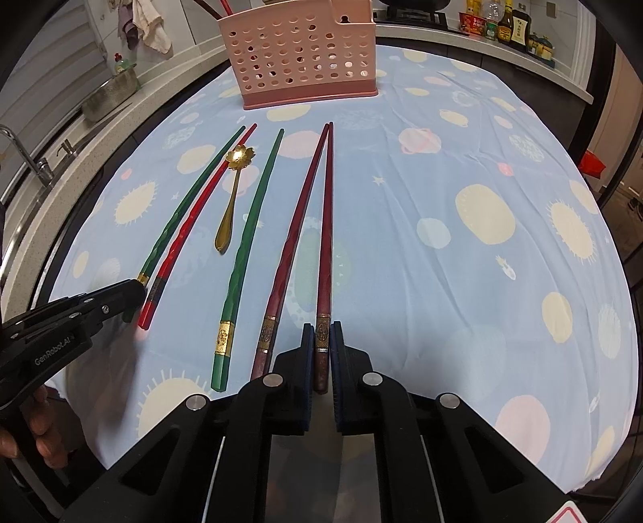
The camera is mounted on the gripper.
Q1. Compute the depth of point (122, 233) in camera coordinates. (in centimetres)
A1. 19.4 centimetres

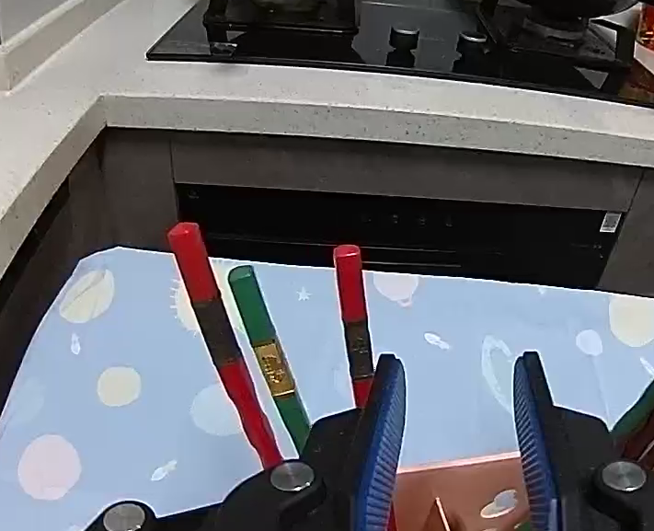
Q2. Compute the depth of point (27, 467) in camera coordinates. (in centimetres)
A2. 31.6 centimetres

